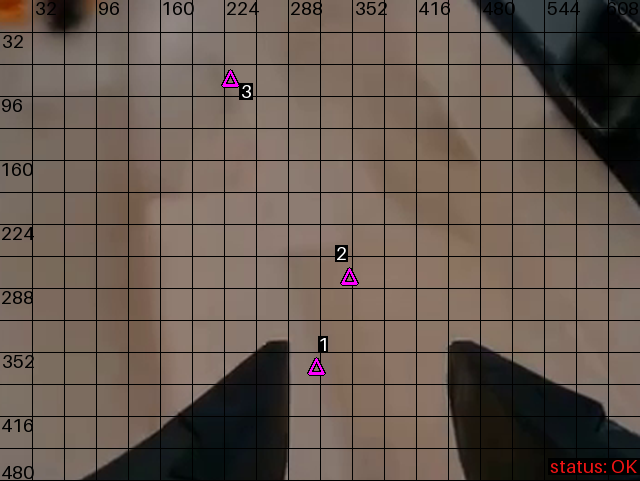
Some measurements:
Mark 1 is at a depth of 0.200 metres.
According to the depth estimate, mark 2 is 0.227 metres from the camera.
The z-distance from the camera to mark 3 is 0.309 metres.
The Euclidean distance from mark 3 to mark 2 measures 0.139 metres.
